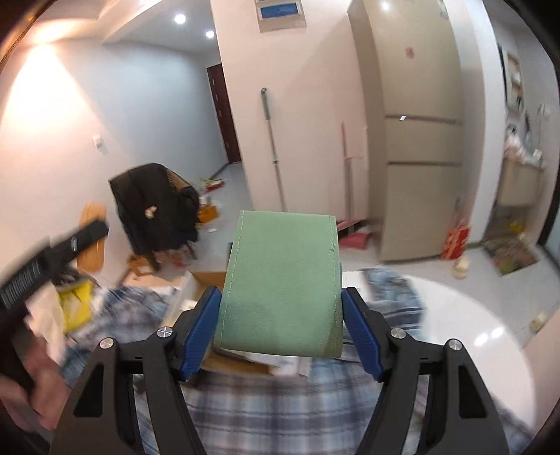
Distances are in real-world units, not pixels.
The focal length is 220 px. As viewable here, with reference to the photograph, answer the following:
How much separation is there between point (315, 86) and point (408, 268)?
1388 mm

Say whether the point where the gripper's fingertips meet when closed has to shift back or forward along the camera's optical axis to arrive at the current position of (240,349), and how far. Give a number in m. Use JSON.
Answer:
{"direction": "back", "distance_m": 0.026}

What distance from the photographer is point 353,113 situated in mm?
1253

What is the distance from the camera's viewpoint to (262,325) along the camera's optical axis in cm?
11.0

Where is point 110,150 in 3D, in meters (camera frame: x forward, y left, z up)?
(1.474, 1.610, 0.795)

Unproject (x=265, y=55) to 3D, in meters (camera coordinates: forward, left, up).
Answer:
(1.100, 0.091, 1.220)

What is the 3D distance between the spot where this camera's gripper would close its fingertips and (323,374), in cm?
20.9

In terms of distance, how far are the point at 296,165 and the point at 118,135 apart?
1804 mm

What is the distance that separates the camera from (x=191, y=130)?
2.936 meters

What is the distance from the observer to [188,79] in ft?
8.741

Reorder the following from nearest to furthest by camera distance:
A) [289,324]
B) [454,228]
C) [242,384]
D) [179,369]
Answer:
[179,369] → [289,324] → [242,384] → [454,228]

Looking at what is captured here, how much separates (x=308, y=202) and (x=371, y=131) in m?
0.746

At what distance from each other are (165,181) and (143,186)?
16.2 cm

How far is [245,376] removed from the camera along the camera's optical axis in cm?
26.3

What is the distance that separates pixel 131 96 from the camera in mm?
1591

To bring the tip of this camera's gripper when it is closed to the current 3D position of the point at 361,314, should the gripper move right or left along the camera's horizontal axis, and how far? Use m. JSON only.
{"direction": "right", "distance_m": 0.036}

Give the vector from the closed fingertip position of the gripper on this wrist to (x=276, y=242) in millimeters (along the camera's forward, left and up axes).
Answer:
(10, 3, 31)

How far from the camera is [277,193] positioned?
168.5cm

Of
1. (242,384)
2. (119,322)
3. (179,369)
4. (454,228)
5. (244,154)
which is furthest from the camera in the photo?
(244,154)

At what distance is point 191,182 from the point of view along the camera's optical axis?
117.57 inches

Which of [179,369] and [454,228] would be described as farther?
[454,228]

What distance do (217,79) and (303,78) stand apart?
3.167 meters

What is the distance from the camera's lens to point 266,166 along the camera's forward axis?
1570 millimetres

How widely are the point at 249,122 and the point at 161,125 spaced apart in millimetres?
1632

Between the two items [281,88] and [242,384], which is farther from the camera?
[281,88]

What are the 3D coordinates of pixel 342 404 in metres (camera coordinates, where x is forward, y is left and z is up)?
(0.206, -0.082, -0.222)

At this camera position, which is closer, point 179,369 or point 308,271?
point 179,369
